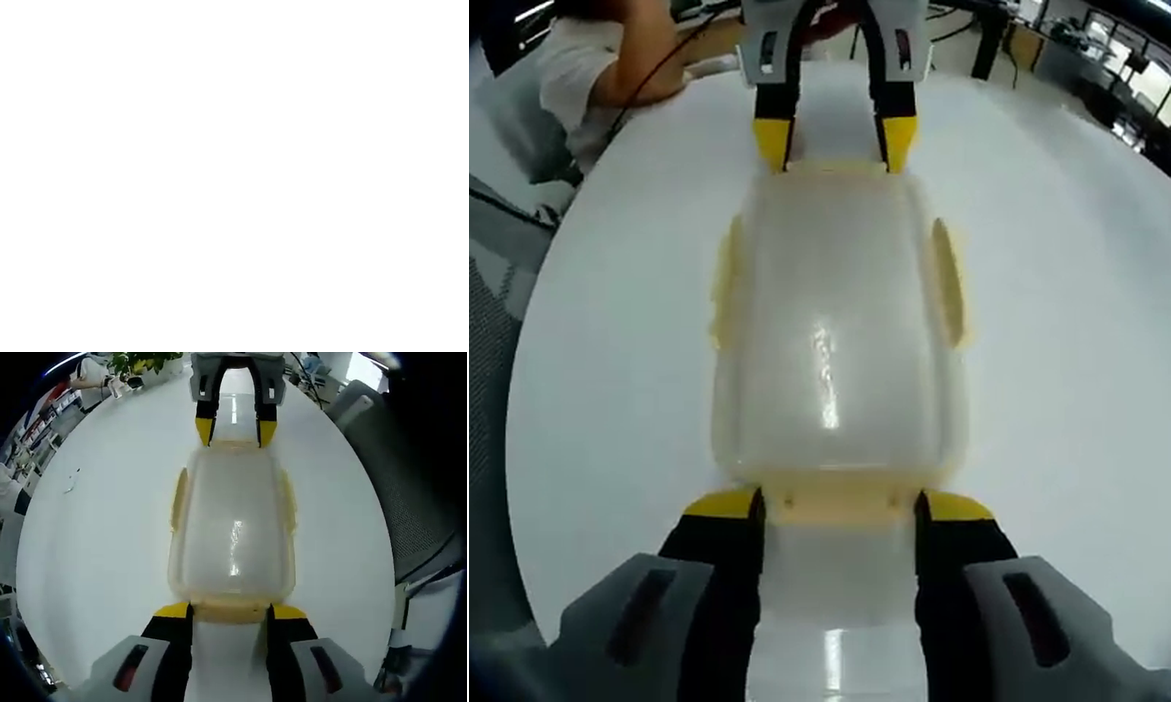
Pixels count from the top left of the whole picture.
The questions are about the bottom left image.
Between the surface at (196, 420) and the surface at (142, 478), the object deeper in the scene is the surface at (142, 478).
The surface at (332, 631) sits 11.2 centimeters from the camera.
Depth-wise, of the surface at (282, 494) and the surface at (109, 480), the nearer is the surface at (282, 494).
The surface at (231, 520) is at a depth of 14.0 centimeters.
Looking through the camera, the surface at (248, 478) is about 15.6 centimeters away.
